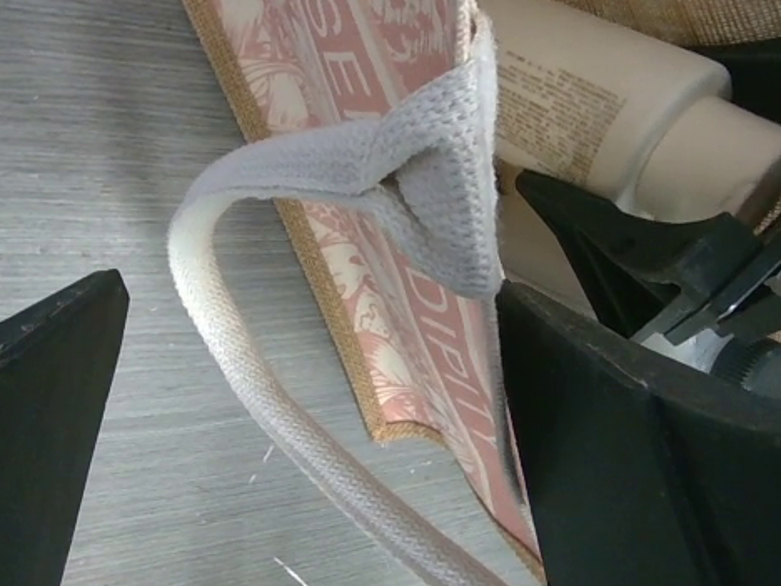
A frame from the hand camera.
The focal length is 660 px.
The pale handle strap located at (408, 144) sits 5 cm from the gripper's fingertips.
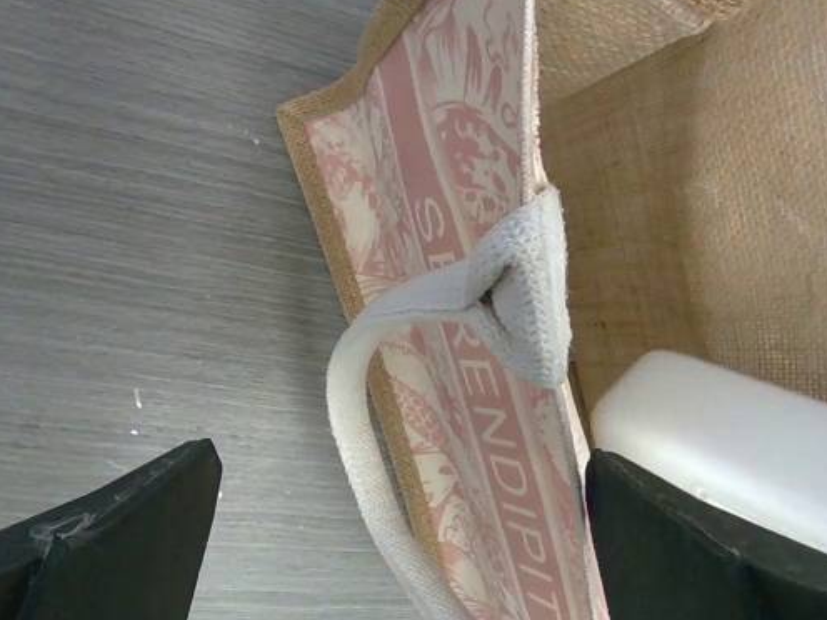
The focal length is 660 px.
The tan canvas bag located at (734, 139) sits 17 cm from the gripper's fingertips.
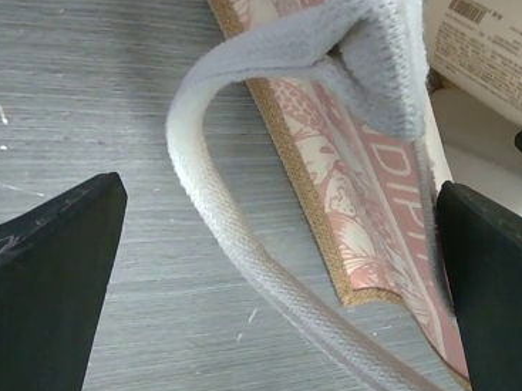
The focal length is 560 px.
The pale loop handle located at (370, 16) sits 6 cm from the gripper's fingertips.
